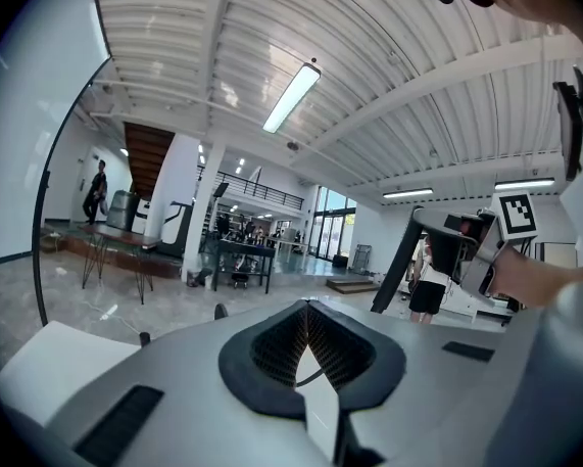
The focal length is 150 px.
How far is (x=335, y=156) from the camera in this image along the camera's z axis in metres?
2.855

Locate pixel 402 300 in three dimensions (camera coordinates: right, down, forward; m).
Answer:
(2.838, 1.804, 3.255)

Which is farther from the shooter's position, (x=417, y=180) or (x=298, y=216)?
(x=298, y=216)

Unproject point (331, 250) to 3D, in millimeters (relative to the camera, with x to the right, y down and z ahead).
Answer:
(1362, 608, 5167)

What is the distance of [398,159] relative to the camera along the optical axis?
2318mm

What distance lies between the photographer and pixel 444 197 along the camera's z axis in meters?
3.026

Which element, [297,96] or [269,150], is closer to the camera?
[297,96]

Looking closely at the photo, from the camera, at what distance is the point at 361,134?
1991mm

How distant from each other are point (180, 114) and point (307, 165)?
9.562 ft

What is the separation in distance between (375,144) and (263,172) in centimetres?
388.0

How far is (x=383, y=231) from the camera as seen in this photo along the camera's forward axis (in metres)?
4.741

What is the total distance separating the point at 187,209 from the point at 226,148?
58.80 inches

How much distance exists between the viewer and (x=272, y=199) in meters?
5.389

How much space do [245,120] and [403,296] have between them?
5.608 metres

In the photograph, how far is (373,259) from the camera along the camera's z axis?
4.931 meters

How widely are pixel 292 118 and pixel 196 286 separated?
10.443ft

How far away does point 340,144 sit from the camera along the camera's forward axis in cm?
242.5

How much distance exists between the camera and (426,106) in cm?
107.8

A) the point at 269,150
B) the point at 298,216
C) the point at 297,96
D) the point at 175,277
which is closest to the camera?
the point at 297,96

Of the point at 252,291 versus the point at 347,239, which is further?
the point at 347,239

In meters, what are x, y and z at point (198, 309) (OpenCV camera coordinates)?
(-1.242, 1.007, 1.813)

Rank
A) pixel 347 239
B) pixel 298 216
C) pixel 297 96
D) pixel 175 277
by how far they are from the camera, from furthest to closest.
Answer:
pixel 298 216
pixel 347 239
pixel 175 277
pixel 297 96

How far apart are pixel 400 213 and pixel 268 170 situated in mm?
4804
